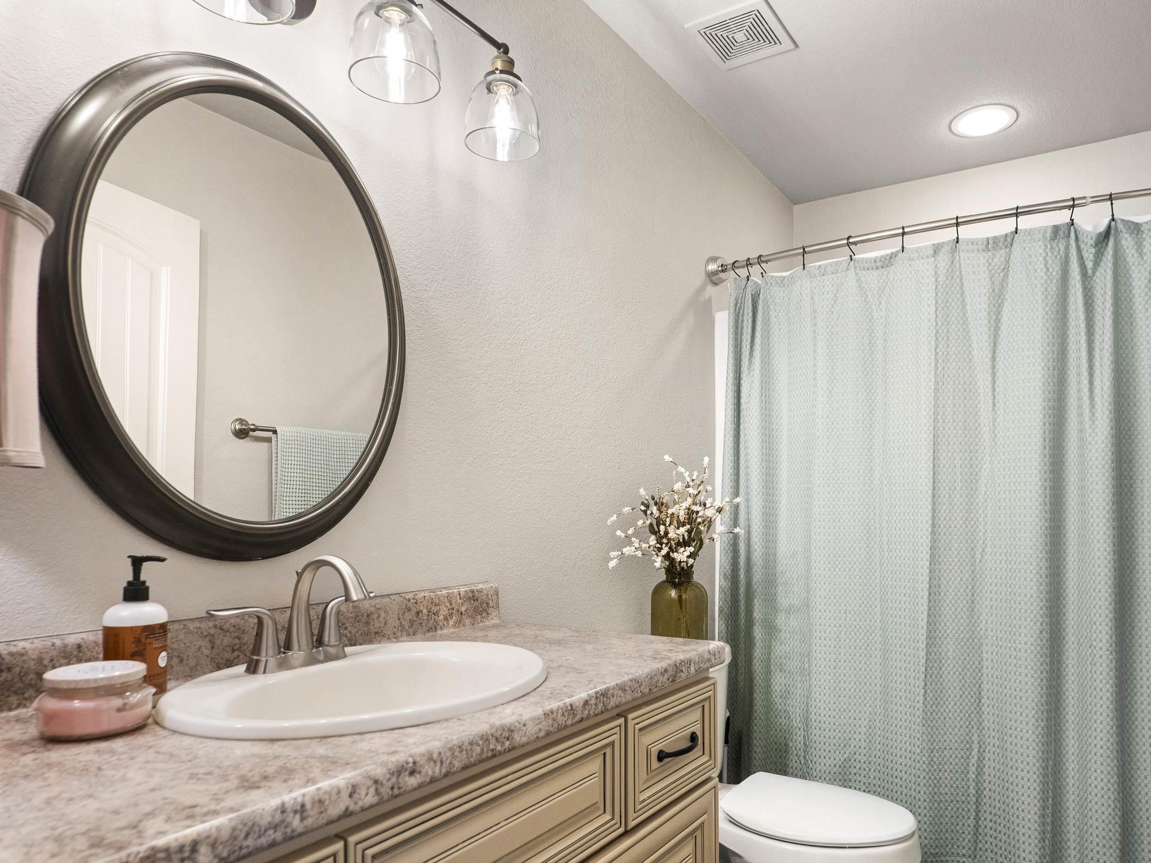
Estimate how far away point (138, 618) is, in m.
0.98
